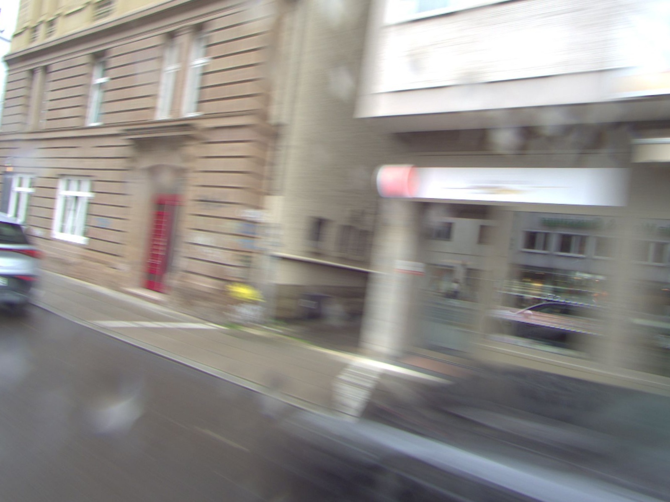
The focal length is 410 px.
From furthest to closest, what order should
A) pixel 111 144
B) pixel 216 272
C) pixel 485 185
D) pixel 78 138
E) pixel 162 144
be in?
pixel 78 138 > pixel 111 144 > pixel 162 144 > pixel 216 272 > pixel 485 185

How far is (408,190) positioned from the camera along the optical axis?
650cm

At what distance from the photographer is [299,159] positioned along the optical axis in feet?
30.4

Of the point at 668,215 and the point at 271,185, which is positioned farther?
the point at 271,185

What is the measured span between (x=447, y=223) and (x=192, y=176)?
5268 mm

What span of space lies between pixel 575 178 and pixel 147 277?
30.3 feet

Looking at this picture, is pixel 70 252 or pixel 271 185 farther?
pixel 70 252

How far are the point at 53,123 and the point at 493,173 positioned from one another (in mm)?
13044

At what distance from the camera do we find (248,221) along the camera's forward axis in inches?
322

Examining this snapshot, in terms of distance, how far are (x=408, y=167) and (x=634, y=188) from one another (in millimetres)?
3049

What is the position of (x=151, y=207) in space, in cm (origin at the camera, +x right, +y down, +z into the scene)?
(-437, -100, 1024)

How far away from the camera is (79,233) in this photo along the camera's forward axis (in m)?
11.8

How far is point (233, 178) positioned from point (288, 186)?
1.29 m

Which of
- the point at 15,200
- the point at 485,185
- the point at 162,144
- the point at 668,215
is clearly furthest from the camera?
the point at 15,200

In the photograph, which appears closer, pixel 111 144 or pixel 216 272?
pixel 216 272

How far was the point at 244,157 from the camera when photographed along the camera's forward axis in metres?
8.07

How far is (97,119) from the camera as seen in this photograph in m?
12.3

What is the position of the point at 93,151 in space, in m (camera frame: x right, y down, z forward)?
(-6.40, -2.55, 11.49)

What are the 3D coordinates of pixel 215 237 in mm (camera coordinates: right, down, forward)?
(-2358, -259, 8354)

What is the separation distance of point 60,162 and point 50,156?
812 millimetres

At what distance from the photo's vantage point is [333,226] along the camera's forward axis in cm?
1056

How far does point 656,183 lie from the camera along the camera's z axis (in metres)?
4.68

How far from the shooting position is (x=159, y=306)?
8.96m
